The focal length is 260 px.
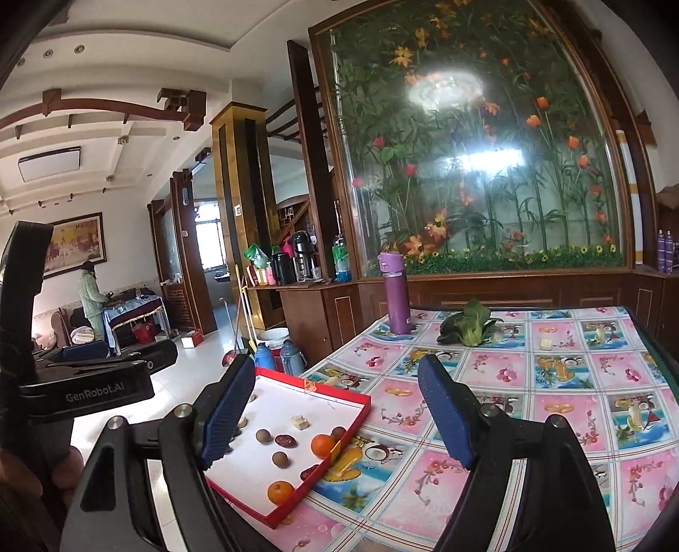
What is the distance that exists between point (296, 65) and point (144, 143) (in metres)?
2.532

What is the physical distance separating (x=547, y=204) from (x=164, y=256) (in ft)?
17.673

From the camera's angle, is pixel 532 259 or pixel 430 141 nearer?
pixel 532 259

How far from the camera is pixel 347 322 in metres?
1.778

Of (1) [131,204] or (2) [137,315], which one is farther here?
(1) [131,204]

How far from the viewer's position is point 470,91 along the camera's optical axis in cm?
104.9

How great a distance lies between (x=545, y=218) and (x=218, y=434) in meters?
1.602

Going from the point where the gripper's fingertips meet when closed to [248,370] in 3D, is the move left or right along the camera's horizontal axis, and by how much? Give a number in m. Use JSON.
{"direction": "left", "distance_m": 0.041}

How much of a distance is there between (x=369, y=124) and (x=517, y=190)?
3.324 feet

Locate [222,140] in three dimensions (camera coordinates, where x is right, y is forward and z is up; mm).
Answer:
(-1129, 2121, 1450)

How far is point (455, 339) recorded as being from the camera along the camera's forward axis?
1.858 ft

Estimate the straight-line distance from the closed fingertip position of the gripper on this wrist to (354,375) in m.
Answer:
0.423

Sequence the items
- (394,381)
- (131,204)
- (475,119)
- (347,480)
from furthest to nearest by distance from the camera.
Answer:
(131,204) > (475,119) > (394,381) > (347,480)

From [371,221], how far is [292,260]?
697 millimetres

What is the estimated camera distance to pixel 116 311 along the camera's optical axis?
256.8cm

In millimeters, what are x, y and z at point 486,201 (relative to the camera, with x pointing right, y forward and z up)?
(832, 1230, 477)

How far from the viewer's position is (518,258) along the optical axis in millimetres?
1182

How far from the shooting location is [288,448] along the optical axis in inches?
12.42

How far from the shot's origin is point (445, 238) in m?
1.411

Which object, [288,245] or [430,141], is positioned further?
[288,245]

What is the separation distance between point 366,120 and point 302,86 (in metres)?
0.709

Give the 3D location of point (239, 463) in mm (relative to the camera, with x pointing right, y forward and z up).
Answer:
(-133, 282, -242)

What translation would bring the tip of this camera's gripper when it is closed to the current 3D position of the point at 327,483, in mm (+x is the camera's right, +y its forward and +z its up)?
(-12, 127, -204)

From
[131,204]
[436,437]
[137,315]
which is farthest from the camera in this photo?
[131,204]

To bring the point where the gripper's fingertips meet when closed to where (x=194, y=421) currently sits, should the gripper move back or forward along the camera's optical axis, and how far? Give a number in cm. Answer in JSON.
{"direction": "back", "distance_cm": 5.7}

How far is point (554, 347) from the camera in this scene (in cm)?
41.5

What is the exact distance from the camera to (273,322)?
238.9cm
